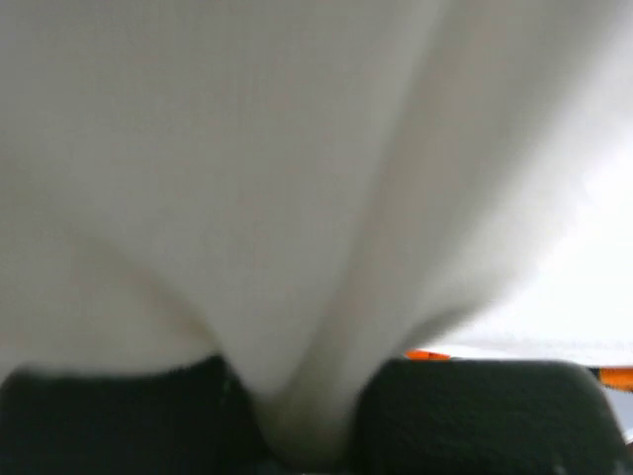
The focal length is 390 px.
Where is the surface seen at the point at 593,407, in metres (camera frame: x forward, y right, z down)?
(0.031, 0.024, 0.013)

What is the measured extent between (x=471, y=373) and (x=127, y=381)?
0.030m

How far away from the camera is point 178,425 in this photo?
31 millimetres

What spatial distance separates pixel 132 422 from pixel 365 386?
0.022 meters

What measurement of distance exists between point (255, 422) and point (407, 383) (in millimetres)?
28

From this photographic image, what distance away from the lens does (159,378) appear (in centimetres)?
3.4

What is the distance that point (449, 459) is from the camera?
1.15 inches

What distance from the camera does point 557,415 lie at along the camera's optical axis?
1.21 inches

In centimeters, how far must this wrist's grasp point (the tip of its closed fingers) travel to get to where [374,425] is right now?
11.4

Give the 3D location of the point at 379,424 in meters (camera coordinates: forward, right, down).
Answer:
(0.034, 0.007, 0.016)

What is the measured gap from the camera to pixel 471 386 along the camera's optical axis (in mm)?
32

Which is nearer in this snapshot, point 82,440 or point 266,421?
point 82,440

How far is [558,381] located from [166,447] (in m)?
0.033

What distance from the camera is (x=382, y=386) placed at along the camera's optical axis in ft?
0.111

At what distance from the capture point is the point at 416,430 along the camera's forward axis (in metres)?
0.030

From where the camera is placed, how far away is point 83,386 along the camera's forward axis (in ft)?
0.110

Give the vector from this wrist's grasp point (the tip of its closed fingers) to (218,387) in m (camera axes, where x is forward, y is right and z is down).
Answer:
(-0.114, -0.006, -0.004)

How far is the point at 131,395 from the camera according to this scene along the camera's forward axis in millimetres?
33

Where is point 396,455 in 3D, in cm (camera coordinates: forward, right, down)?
(3.0, 0.7, 1.6)

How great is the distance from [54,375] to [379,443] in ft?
0.095

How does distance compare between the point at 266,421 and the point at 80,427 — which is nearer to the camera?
the point at 80,427

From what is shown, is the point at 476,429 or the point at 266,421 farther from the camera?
the point at 266,421

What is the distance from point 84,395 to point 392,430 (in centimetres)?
2.6
